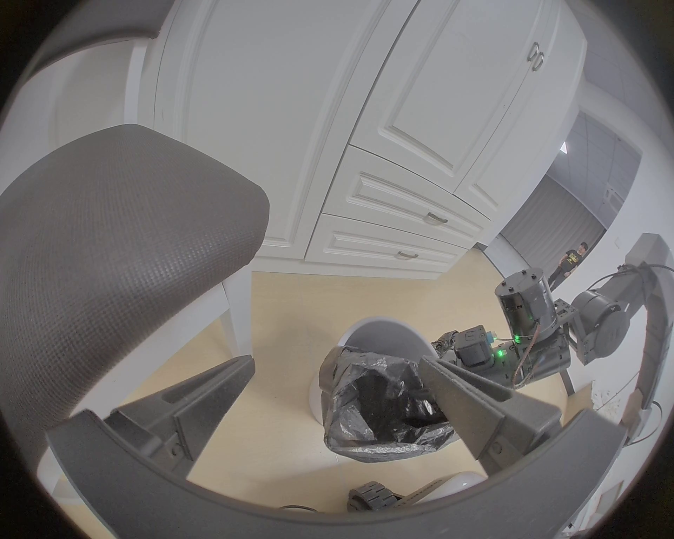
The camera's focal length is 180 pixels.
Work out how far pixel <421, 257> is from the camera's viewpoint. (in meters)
Pixel <421, 257> sits about 0.744 meters away.
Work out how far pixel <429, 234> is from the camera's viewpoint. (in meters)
Pixel <429, 234> sits about 0.637 meters away.
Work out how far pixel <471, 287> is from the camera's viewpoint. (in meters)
Pixel <471, 287> sits about 1.127 meters away.
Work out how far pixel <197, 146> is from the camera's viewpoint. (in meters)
Pixel <197, 146> sits about 0.257 meters away.
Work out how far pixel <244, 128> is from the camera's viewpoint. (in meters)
Pixel <244, 128> sits about 0.266 meters away.
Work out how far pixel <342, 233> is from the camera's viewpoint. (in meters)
Pixel <342, 233> sits about 0.538 meters away.
